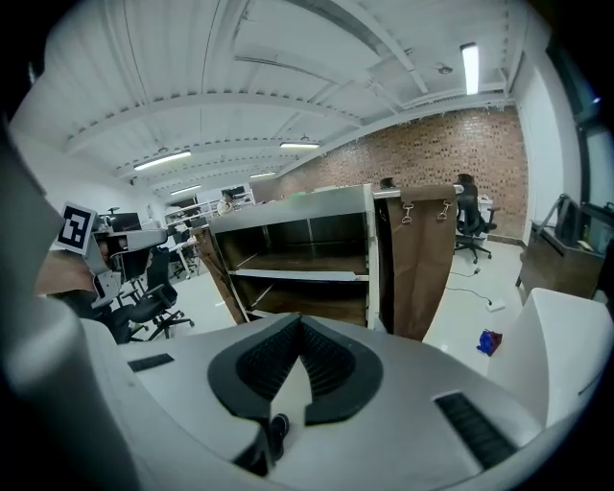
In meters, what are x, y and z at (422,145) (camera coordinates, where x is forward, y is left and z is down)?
(2.181, -2.487, -2.064)

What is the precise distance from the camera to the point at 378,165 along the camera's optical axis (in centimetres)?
314.1

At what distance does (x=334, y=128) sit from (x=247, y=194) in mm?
3758

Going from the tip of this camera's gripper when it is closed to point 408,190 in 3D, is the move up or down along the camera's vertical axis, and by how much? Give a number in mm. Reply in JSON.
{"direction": "up", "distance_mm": 204}

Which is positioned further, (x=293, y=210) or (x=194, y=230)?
(x=194, y=230)

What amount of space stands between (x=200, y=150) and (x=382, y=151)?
14.176ft

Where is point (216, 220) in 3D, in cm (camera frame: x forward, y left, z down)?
(65.7, 44.0, -11.7)

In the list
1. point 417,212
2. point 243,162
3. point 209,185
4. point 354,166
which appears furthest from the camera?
point 209,185

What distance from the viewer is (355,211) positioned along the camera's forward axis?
416 mm

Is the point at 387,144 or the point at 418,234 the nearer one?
the point at 418,234

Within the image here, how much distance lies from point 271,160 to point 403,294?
548.2 cm

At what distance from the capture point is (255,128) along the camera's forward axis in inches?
104.55

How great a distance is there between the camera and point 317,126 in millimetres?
3052

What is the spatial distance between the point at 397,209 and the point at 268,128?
3.707m

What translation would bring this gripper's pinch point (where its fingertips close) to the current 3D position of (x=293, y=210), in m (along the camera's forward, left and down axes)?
(0.384, 0.031, -0.167)

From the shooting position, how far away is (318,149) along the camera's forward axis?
4234mm

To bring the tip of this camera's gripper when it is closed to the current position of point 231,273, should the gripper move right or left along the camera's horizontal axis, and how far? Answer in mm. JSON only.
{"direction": "left", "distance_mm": 413}

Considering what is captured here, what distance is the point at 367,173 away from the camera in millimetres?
3443

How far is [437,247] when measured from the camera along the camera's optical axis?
1.257 feet

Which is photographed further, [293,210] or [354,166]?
[354,166]

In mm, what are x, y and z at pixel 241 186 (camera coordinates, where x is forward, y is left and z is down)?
(5126, 2429, -2197)

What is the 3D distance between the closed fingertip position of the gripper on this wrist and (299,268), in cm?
56.1

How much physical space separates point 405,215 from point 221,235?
84.8cm

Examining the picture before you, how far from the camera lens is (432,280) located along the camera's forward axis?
0.426m

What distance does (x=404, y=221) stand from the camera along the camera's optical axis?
39.5cm

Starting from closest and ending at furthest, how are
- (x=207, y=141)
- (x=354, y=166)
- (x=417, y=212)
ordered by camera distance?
(x=417, y=212) → (x=207, y=141) → (x=354, y=166)

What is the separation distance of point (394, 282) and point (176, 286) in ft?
11.895
